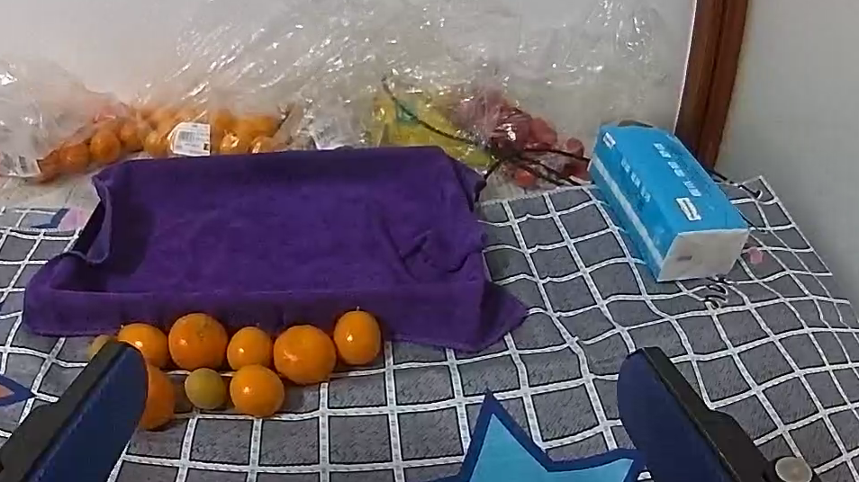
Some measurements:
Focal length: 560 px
Query: If held right in front of the wrist camera, which would block less of the view, the blue tissue pack or the orange near (304, 354)?
Result: the orange
Query: If an opening were sized for the orange near (304, 354) but the blue tissue pack needed to pass through, would it be too wide or too narrow?
Result: too narrow
Query: In standard image coordinates, is the x value of the blue tissue pack less than half the image width?
Result: no
Query: For a viewer looking at a mirror reflection of this photo, which item sits on the left-hand side, the blue tissue pack or the orange near (304, 354)?
Result: the blue tissue pack
